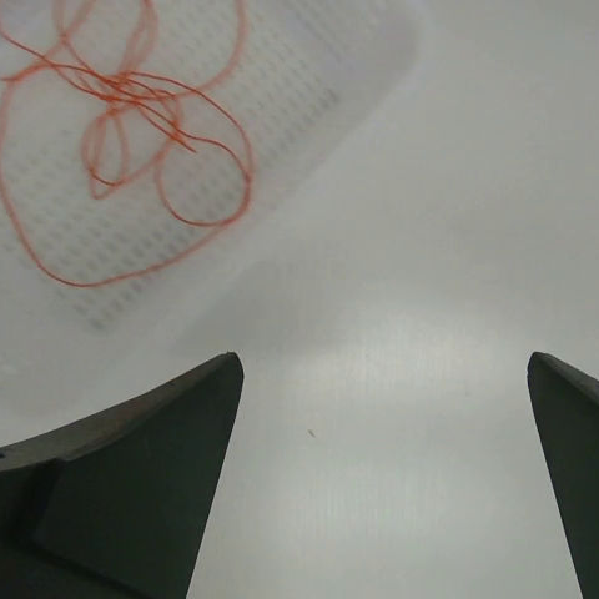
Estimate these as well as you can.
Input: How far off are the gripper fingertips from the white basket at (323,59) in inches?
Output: 12.7 in.
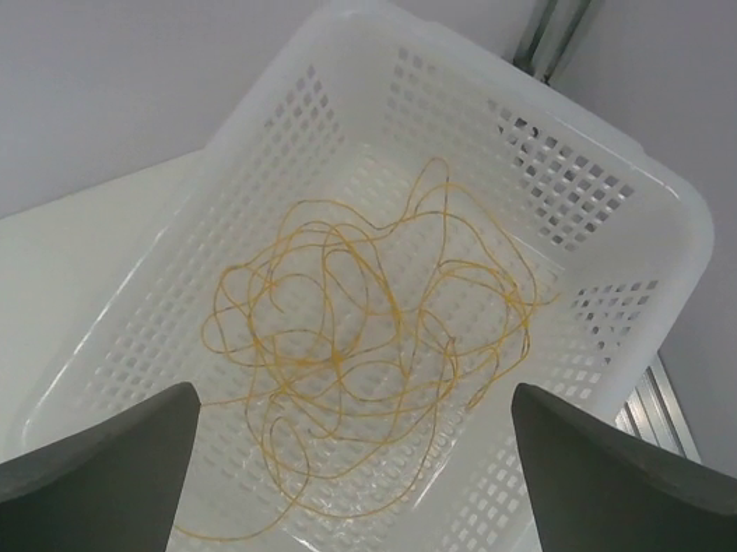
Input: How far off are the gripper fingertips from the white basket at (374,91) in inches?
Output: 11.7 in.
